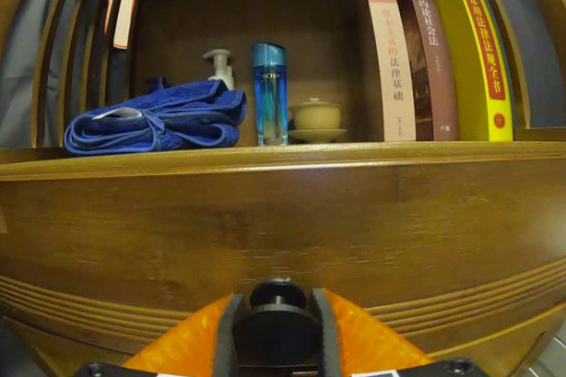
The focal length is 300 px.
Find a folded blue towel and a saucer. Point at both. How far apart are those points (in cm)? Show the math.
Folded blue towel: pixel (157, 119), depth ≈ 26.0 cm
Saucer: pixel (318, 135), depth ≈ 44.2 cm
Difference across the image ≈ 17.4 cm
Depth difference = 44.2 - 26.0 = 18.2 cm
Total distance = √(difference across the image² + depth difference²) = √(17.4² + 18.2²) = 25.2 cm
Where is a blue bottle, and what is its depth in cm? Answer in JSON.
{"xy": [269, 91], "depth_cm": 45.5}
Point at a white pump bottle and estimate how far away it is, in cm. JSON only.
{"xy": [220, 66], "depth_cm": 47.5}
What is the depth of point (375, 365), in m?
0.080
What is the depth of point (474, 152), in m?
0.150
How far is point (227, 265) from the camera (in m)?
0.155
